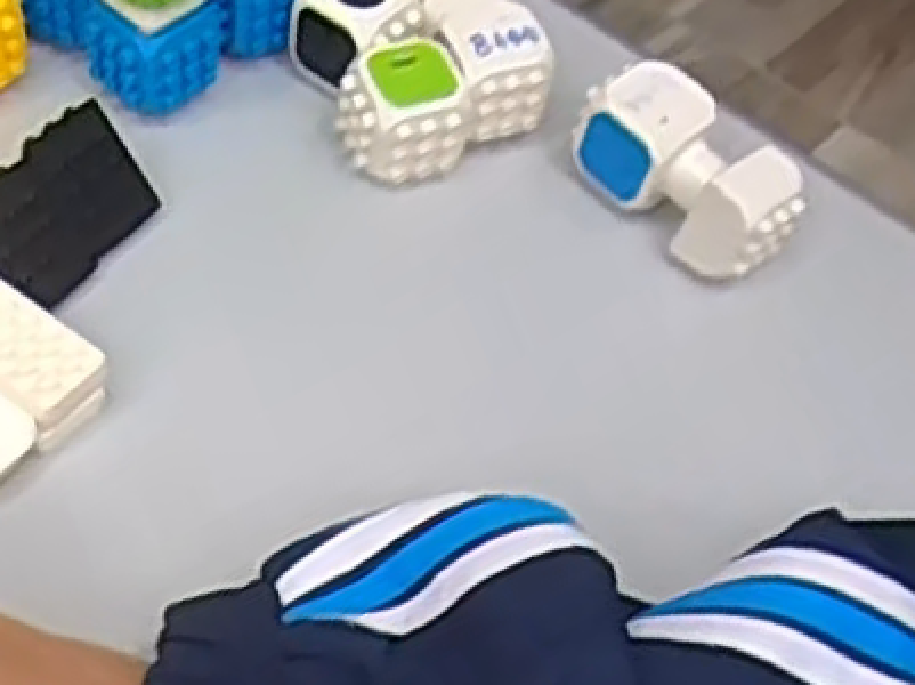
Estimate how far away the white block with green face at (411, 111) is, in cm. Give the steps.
Endpoints: (405, 39), (404, 184)
Actual size ≈ 4.4 cm
Size in the image = √((405 − 404)² + (184 − 39)²) = 145 px
Focal length ≈ 1470 px
Distance = focal length × actual size ÷ size in the image = 1470 × 4.4 ÷ 145 = 44.6 cm
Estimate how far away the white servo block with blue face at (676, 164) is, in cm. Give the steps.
Endpoints: (589, 91), (783, 246)
Actual size ≈ 7.3 cm
Size in the image = √((783 − 589)² + (246 − 91)²) = 248 px
Distance = focal length × actual size ÷ size in the image = 1470 × 7.3 ÷ 248 = 43.3 cm
